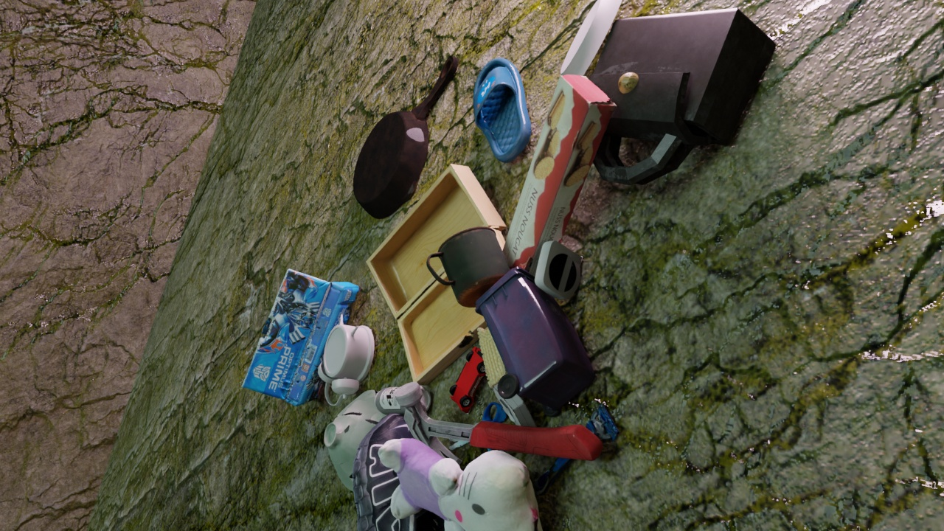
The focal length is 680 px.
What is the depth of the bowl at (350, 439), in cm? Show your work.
Edges: (374, 390), (337, 476)
Real span ≈ 15.8 cm
Apparent span = √((374 - 337)² + (476 - 390)²) = 94 px
Depth = focal length · real span / apparent span = 680 · 15.8 / 94 = 114.3 cm
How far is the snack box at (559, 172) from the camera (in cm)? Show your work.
Edges: (591, 80), (521, 267)
Real span ≈ 25.0 cm
Apparent span = √((591 - 521)² + (267 - 80)²) = 200 px
Depth = focal length · real span / apparent span = 680 · 25.0 / 200 = 85.0 cm
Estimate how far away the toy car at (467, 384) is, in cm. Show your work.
Edges: (480, 349), (453, 401)
Real span ≈ 8.3 cm
Apparent span = √((480 - 453)² + (401 - 349)²) = 59 px
Depth = focal length · real span / apparent span = 680 · 8.3 / 59 = 95.7 cm
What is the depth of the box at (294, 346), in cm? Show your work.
Edges: (321, 279), (272, 396)
Real span ≈ 23.9 cm
Apparent span = √((321 - 272)² + (396 - 279)²) = 127 px
Depth = focal length · real span / apparent span = 680 · 23.9 / 127 = 128.0 cm
